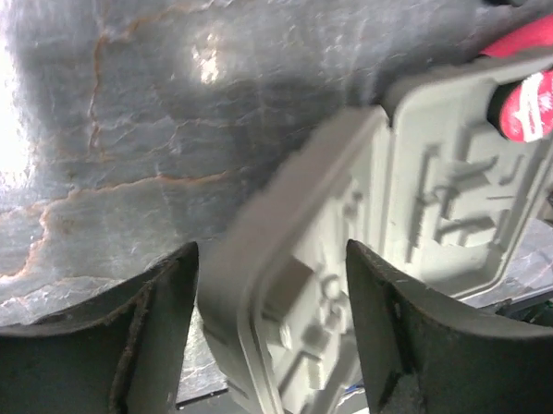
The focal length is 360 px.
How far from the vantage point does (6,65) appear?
0.12 m

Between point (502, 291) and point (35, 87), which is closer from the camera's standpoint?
point (35, 87)

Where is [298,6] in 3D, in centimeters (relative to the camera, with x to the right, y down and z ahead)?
(0.9, -8.6, 15.4)

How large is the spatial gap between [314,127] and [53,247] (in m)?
0.14

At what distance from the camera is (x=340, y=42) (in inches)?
6.77

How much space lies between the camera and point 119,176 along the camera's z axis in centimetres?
15.8

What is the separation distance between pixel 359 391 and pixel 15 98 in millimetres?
388

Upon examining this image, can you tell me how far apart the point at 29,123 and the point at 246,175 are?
0.311 ft

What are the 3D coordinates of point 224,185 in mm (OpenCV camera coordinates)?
(-27, -11, 185)

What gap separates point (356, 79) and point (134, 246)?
0.463 ft

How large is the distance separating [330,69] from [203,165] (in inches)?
3.06

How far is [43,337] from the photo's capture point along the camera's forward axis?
5.0 centimetres

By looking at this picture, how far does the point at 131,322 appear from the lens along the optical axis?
0.08 m

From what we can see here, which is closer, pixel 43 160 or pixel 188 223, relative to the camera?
pixel 43 160

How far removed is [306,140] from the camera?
0.19 meters

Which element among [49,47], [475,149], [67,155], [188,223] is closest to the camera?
[49,47]

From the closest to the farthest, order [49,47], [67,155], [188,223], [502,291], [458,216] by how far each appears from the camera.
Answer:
[49,47] < [67,155] < [188,223] < [458,216] < [502,291]

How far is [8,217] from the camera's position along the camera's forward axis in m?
0.15

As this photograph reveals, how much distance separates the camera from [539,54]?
19.0 centimetres

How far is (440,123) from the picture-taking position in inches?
7.89

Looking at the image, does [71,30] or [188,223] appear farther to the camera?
[188,223]

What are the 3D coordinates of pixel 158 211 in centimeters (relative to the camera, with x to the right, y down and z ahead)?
(-5.7, 0.2, 17.6)

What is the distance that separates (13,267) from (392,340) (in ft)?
0.52
